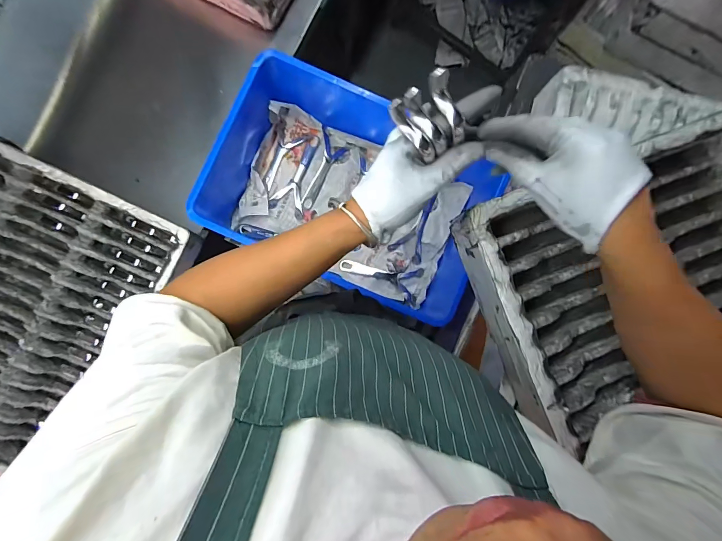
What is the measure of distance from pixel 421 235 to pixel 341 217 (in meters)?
0.509

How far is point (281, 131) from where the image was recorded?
77.9 cm

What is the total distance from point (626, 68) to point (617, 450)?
1194 millimetres

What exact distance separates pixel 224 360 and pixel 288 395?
6.0 centimetres

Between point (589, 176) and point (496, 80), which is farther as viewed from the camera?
point (496, 80)

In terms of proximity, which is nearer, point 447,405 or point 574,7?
point 447,405

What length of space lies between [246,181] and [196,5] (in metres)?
0.412

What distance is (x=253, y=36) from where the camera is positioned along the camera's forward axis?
76.7 cm

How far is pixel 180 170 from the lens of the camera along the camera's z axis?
752mm

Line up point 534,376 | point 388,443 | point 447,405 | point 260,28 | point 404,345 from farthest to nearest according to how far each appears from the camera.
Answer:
point 260,28, point 534,376, point 404,345, point 447,405, point 388,443

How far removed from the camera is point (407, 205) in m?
0.287

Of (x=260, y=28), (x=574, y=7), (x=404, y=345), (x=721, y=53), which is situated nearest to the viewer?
(x=404, y=345)

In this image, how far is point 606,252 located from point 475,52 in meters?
1.424

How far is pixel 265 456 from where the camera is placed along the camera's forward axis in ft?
0.607

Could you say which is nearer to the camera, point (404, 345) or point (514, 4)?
point (404, 345)

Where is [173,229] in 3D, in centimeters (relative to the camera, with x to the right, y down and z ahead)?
(-35.6, -7.8, 64.2)

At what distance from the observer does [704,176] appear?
0.438m

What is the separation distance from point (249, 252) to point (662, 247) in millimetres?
325

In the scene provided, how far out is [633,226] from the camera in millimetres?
244

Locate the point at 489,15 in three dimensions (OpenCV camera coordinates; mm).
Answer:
(493, -984, 1300)

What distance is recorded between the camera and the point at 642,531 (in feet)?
0.697

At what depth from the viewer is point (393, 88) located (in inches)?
55.53

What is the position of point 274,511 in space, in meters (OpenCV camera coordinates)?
(-0.042, 0.119, 0.166)
